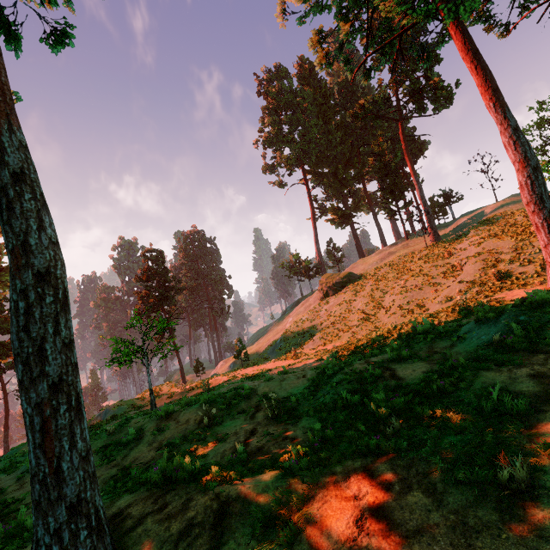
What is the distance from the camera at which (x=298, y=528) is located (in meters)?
3.35

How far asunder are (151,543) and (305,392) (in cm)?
639

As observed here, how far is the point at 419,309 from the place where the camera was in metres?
20.2

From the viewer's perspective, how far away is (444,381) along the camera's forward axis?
554 centimetres

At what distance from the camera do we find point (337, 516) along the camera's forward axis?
3.35 metres

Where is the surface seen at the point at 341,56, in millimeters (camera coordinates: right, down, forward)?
(4200, -13794, 17344)

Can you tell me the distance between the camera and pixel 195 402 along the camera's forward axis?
39.5ft

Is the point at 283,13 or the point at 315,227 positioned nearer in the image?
the point at 283,13

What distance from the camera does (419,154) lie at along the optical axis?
52906 millimetres

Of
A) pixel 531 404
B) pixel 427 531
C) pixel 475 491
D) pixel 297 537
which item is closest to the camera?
pixel 427 531

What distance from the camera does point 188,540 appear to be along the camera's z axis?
11.5ft

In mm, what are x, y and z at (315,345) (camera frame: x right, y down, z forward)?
(3961, 6880, 26688)

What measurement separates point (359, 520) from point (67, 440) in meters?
3.64

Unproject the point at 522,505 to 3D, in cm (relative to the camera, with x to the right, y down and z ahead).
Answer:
(244, 228, 271)

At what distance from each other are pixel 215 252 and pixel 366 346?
222ft

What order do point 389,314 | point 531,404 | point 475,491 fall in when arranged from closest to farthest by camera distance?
point 475,491
point 531,404
point 389,314

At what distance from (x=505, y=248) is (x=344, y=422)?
19.9 meters

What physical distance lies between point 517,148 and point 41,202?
15.3 metres

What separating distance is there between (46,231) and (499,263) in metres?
22.5

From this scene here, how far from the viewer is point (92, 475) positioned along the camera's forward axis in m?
3.53

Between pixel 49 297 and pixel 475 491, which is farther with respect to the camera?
pixel 49 297

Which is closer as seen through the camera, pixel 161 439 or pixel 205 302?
pixel 161 439

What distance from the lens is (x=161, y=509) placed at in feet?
13.7
